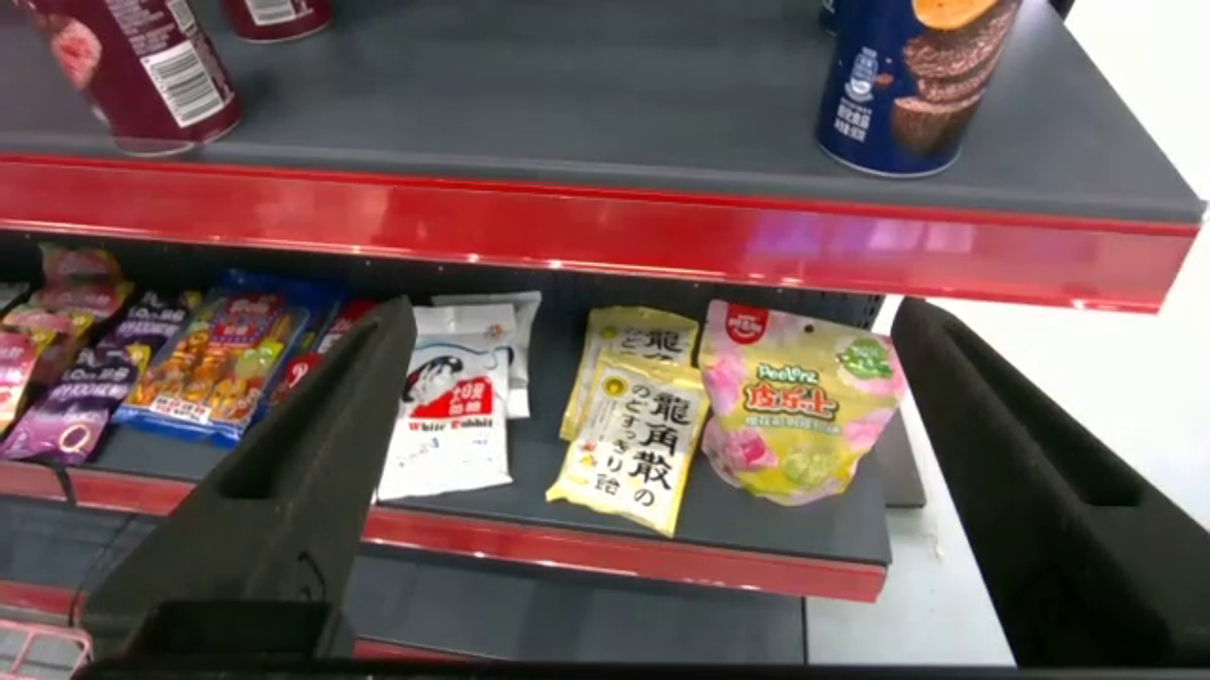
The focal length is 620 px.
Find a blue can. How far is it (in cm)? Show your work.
Position in the image: (914, 76)
Endpoints: (830, 70), (983, 92)
Size in the image = sqrt((983 - 830)**2 + (92 - 70)**2) = 155 px
True size ~ 6.1 cm
Distance = focal length * true size / size in the image = 620 * 6.1 / 155 = 24.4 cm
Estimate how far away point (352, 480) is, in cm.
9.6
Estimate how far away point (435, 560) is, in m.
1.007
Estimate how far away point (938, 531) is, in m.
1.144
